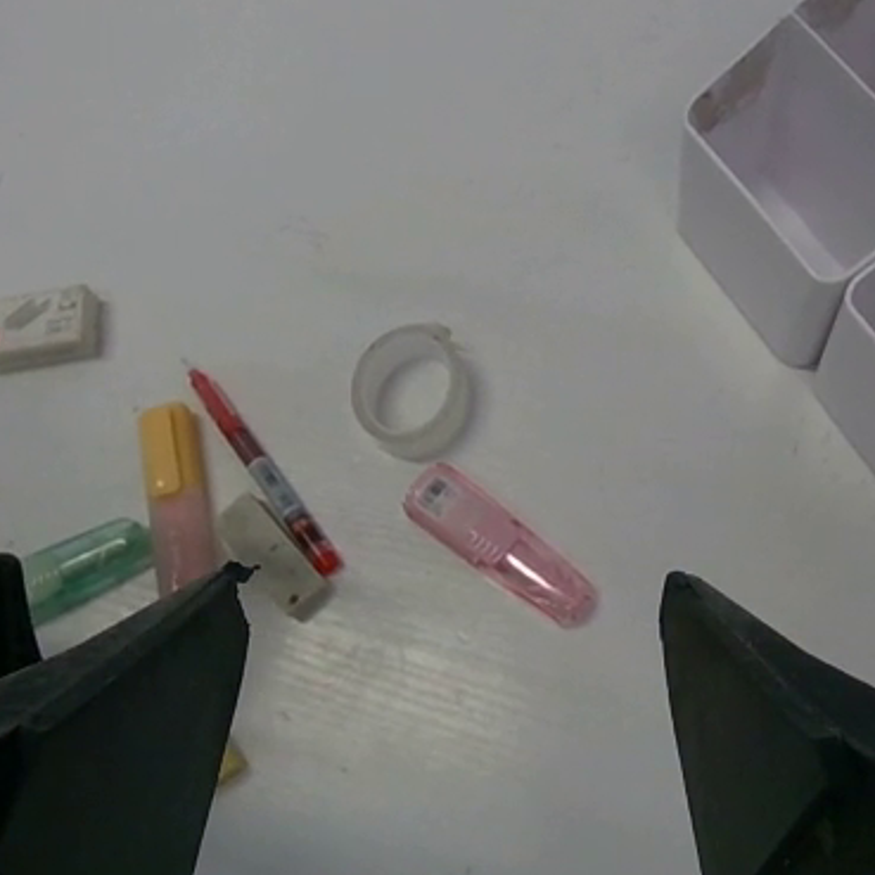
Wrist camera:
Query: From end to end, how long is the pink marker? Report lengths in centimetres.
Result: 8.6 centimeters
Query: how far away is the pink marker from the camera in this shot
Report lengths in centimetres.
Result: 37.2 centimeters
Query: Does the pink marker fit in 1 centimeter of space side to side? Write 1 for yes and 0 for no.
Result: 0
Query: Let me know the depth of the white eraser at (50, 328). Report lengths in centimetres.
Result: 42.2 centimeters
